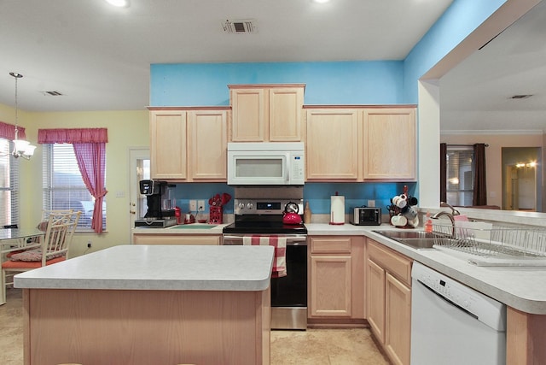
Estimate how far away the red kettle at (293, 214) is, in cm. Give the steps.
Edge pixels: (292, 201), (292, 225)
Actual size ≈ 23.8 cm
Size in pixels = 225 − 201 = 24 px
Focal length ≈ 280 px
Distance = focal length × actual size / size in pixels = 280 × 23.8 / 24 = 277.7 cm
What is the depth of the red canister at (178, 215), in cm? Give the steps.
Edge pixels: (177, 206), (178, 224)
Actual size ≈ 19.5 cm
Size in pixels = √((178 − 177)² + (224 − 206)²) = 18 px
Distance = focal length × actual size / size in pixels = 280 × 19.5 / 18 = 303.3 cm
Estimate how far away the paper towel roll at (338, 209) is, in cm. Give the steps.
Edge pixels: (338, 195), (337, 224)
Actual size ≈ 29.8 cm
Size in pixels = √((338 − 337)² + (224 − 195)²) = 29 px
Distance = focal length × actual size / size in pixels = 280 × 29.8 / 29 = 287.7 cm
